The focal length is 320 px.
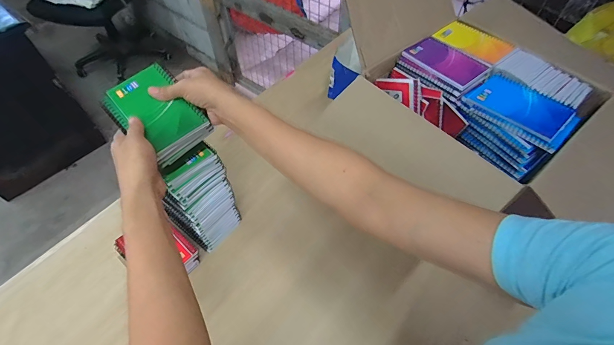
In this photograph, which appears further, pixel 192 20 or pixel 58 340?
pixel 192 20

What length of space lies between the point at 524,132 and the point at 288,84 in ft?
2.159

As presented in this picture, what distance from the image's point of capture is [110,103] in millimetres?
445

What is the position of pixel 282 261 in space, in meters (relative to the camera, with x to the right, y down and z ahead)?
(-0.051, 0.183, 0.660)

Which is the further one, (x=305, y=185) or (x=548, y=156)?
(x=548, y=156)

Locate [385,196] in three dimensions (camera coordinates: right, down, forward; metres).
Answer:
(0.083, 0.026, 0.337)

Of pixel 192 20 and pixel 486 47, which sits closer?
pixel 486 47

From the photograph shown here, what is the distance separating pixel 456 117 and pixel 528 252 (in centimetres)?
37.2

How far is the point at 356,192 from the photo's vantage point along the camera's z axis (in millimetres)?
354

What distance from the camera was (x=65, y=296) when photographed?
636mm

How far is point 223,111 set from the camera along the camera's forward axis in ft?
1.358

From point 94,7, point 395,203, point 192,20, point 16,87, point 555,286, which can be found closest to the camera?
point 555,286

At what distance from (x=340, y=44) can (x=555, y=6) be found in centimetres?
74.8

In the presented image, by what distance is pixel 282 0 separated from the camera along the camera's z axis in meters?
1.676

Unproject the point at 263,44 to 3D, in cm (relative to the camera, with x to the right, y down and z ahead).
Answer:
(-28.2, -83.7, 208.3)

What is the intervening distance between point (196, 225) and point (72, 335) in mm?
307

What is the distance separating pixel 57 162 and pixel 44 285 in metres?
1.604

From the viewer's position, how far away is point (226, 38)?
7.547 feet

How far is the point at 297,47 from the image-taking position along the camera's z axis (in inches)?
73.94

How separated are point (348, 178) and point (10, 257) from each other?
7.676 feet

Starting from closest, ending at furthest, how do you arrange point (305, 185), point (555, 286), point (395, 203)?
point (555, 286), point (395, 203), point (305, 185)

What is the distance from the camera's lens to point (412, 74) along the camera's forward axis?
592mm

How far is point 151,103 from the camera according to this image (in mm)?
445
